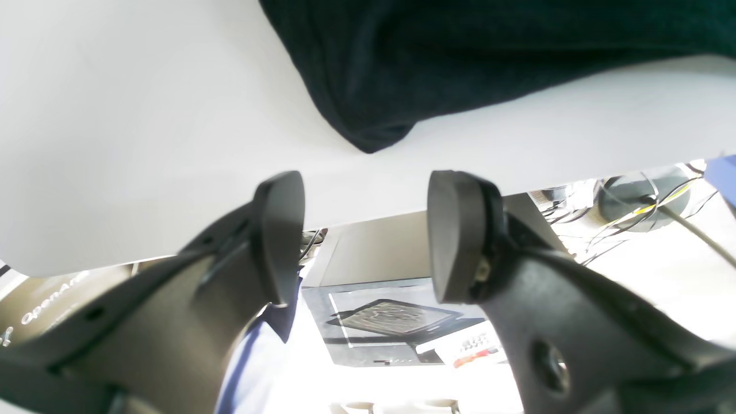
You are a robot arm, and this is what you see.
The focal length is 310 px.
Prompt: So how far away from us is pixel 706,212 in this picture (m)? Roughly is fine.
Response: 0.86m

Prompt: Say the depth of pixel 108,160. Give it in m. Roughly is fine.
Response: 0.17m

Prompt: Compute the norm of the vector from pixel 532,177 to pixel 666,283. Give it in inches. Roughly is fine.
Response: 49in

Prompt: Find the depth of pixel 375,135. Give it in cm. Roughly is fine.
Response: 13cm

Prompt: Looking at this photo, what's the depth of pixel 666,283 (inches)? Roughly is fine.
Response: 39in

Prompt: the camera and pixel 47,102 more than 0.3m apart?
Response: no

